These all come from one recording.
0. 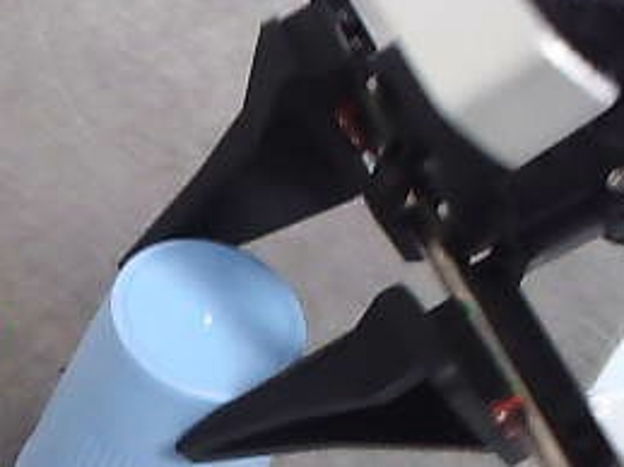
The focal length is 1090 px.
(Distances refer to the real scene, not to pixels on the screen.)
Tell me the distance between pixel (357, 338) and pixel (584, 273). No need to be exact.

about 49 centimetres

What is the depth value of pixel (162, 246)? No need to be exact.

about 32 centimetres

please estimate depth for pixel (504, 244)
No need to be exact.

about 28 centimetres

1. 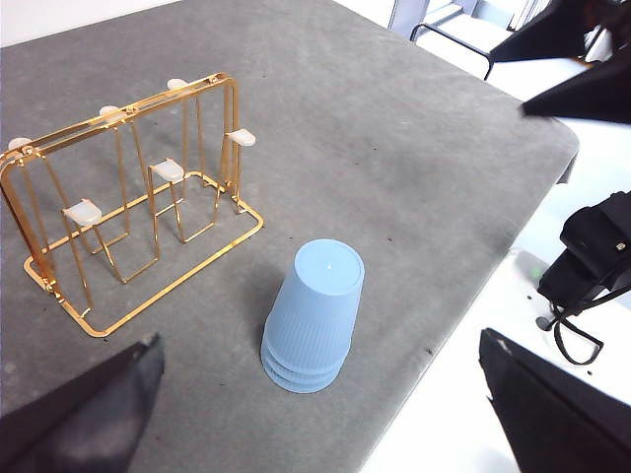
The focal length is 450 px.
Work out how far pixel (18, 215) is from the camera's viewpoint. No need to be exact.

about 35 centimetres

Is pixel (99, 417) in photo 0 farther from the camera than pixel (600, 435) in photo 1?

yep

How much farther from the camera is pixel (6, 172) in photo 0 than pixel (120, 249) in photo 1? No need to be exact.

15 centimetres

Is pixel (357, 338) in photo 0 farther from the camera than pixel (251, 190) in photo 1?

nope

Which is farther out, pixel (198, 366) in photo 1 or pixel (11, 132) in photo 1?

pixel (11, 132) in photo 1

